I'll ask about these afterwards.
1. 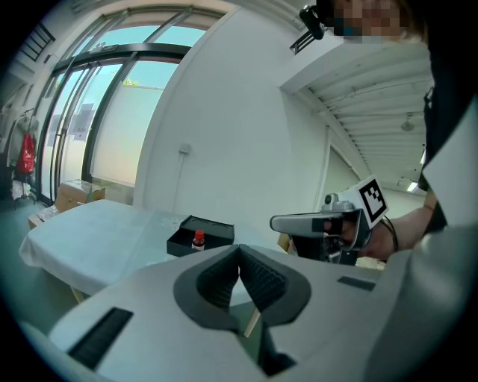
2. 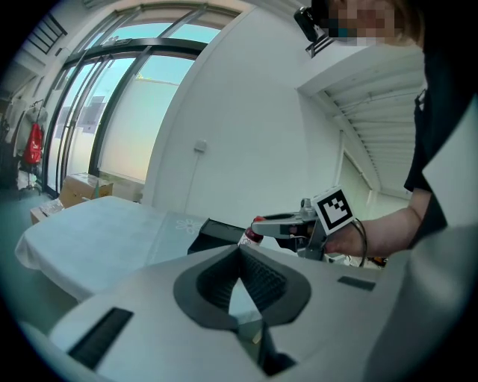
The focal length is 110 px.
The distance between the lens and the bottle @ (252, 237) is 22.6 centimetres.
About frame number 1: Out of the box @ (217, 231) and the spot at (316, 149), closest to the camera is the box @ (217, 231).
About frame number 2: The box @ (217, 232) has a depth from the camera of 45.0 centimetres.
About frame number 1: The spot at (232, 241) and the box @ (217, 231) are 8.6 centimetres apart.
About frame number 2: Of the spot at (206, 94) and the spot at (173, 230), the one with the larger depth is the spot at (206, 94).
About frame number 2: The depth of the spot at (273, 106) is 100.5 centimetres.
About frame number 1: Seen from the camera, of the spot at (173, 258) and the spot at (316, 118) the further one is the spot at (316, 118).
